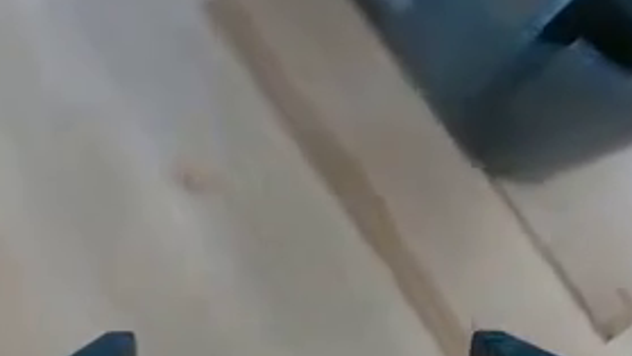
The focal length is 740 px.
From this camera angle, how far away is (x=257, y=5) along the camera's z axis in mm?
237

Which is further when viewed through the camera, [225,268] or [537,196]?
[537,196]

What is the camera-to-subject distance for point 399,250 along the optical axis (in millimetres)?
221

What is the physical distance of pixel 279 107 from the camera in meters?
0.23

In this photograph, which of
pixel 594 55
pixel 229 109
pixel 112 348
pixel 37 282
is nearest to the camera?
pixel 112 348

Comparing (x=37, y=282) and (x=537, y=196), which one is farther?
(x=537, y=196)

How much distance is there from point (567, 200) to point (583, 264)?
0.02m

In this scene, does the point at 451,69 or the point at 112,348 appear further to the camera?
the point at 451,69

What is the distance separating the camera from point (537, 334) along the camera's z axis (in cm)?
22.2

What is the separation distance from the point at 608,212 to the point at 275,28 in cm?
11.8

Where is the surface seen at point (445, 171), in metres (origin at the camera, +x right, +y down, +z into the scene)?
(0.039, -0.002, 0.232)

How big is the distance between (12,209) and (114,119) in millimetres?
40

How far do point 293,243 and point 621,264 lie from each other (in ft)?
0.34

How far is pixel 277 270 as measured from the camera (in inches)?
8.37

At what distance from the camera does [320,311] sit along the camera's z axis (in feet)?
0.69

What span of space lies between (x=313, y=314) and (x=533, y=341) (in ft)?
0.22

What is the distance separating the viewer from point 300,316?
0.688 ft

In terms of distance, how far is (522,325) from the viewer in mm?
222

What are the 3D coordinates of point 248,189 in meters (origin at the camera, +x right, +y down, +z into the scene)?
(-0.021, 0.004, 0.218)

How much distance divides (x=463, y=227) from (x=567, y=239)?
3.3 cm

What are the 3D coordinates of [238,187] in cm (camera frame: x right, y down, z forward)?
(-2.3, 0.3, 21.8)

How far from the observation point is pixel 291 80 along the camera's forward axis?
231mm

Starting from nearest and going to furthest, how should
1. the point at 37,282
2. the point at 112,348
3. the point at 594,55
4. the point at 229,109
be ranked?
the point at 112,348, the point at 594,55, the point at 37,282, the point at 229,109
